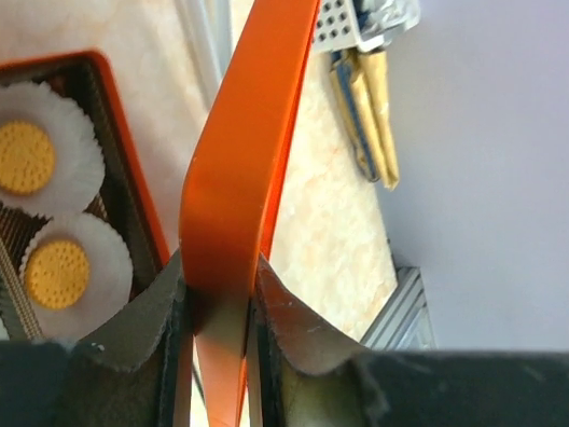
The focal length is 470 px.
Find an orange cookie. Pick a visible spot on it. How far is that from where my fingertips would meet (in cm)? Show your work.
Where the fingertips would meet: at (219, 257), depth ≈ 14.9 cm
Orange cookie: at (19, 159), depth ≈ 31.1 cm
Forward = object depth − fingertip depth = 31.1 − 14.9 = 16.2 cm
Right of the fingertips ≈ -13.4 cm
Down from the fingertips ≈ -4.4 cm
Total distance = √(forward² + right² + down²) = √(16.2² + (-13.4)² + (-4.4)²) = 21.5 cm
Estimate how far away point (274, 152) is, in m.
0.094
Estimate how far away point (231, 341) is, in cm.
12.3
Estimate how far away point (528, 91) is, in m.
0.604
